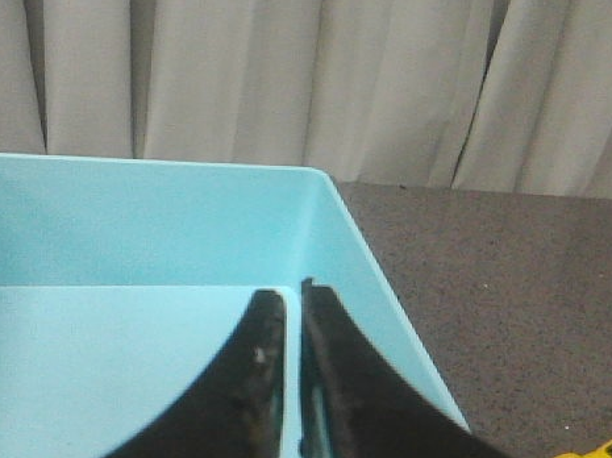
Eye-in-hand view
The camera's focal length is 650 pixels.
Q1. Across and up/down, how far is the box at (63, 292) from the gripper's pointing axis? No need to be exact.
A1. Shift 0.15 m left and 0.16 m down.

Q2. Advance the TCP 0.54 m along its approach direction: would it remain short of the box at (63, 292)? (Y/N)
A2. N

